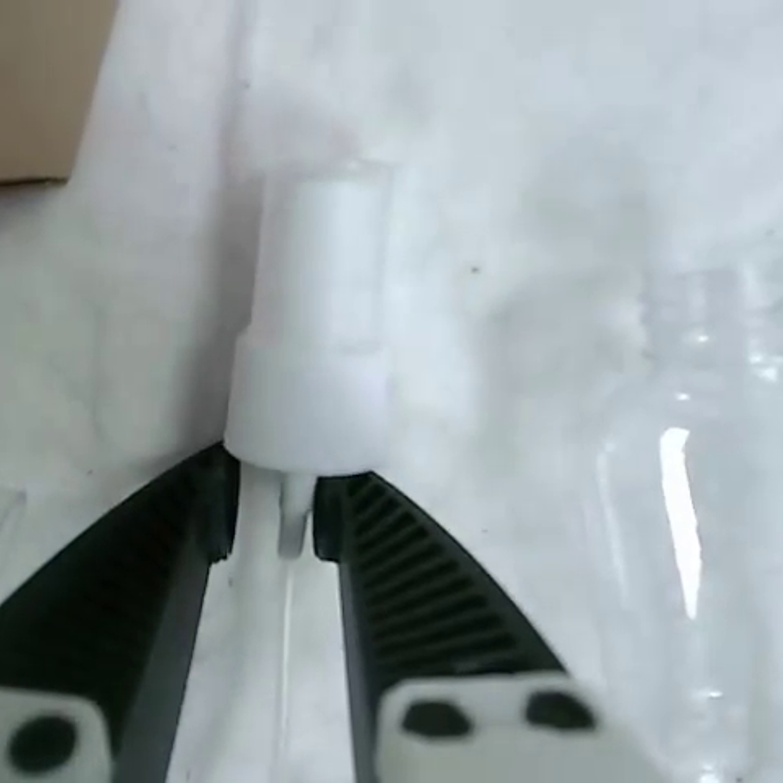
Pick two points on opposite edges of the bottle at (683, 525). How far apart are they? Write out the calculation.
Real size ≈ 3.1 cm
Edge pixels: (587, 526), (754, 525)
Size in the image = √((754 - 587)² + (526 - 525)²) = 167 px
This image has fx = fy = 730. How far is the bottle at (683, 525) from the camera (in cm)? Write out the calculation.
Distance from the camera = focal length × real size / size in the image = 730 × 3.1 / 167 = 13.6 cm
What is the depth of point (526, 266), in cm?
13.7
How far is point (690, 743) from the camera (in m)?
0.153
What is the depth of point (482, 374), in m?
0.142
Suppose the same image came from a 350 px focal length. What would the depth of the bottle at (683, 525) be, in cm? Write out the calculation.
Distance from the camera = focal length × real size / size in the image = 350 × 3.1 / 167 = 6.5 cm
